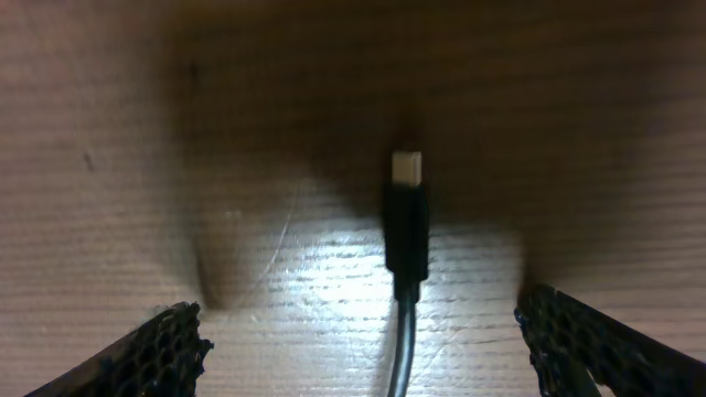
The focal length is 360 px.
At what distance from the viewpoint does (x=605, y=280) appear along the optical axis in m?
0.09

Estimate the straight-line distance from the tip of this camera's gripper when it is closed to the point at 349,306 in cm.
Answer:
0.7

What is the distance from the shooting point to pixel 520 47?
0.07 meters

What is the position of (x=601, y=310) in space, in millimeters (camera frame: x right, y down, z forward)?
(68, 31, 96)

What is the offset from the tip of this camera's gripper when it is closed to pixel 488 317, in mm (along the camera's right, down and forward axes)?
(39, -1, 5)

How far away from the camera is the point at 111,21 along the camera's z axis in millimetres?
77

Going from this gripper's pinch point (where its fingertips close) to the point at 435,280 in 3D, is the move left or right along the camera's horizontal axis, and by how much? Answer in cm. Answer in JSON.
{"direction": "right", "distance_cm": 2.3}

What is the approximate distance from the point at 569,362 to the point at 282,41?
90mm

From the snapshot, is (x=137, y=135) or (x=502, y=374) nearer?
(x=137, y=135)

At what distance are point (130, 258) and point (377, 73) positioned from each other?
84mm

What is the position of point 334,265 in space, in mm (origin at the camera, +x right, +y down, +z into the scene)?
(-4, 18, 96)

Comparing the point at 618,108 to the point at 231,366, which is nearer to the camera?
the point at 618,108

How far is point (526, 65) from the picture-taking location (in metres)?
0.07

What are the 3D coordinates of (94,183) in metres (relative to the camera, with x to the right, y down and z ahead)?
(-0.066, -0.003, 0.092)

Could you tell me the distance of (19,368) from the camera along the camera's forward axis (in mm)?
119

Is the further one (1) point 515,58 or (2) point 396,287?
(2) point 396,287

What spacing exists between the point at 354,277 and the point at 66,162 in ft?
0.26

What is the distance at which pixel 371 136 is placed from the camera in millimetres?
83

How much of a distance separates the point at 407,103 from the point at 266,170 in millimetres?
37

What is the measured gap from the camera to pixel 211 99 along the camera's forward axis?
8.2 centimetres

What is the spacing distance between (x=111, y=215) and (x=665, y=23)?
13.4cm

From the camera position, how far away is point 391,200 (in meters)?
0.09

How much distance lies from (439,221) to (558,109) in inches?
1.43

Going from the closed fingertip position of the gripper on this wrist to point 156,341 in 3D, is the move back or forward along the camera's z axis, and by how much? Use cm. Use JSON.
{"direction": "back", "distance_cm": 2.1}

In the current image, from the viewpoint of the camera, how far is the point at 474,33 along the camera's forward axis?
73 millimetres
